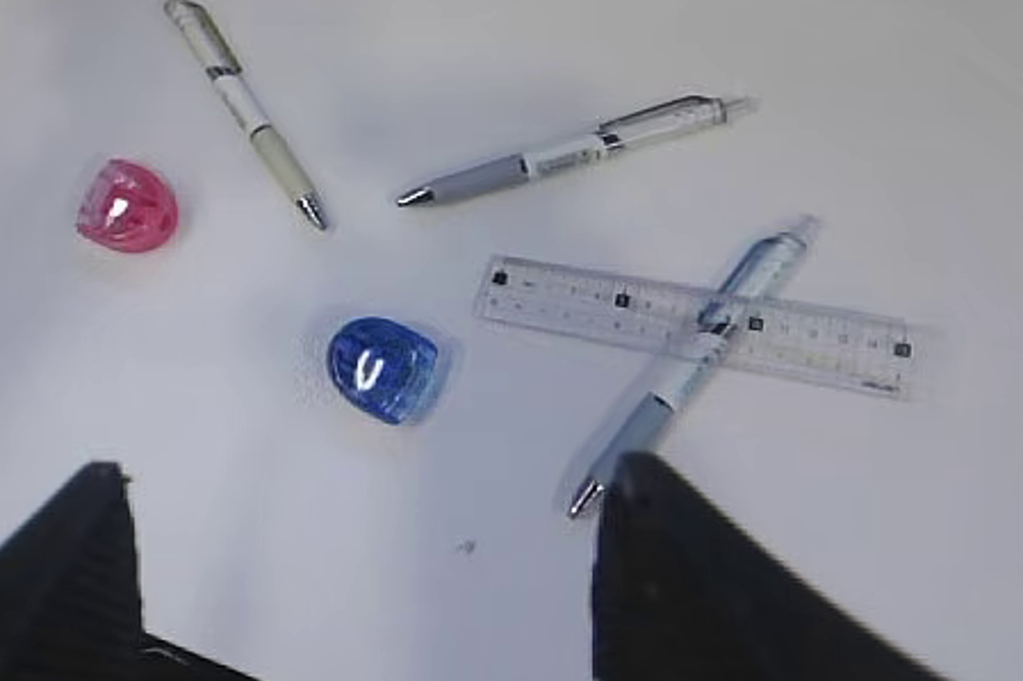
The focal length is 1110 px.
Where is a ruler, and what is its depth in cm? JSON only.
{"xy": [844, 349], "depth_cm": 41.4}
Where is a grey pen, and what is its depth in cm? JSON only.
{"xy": [194, 23], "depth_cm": 51.4}
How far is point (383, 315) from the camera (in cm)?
46.1
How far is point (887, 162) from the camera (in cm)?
44.1
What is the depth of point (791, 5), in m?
0.470
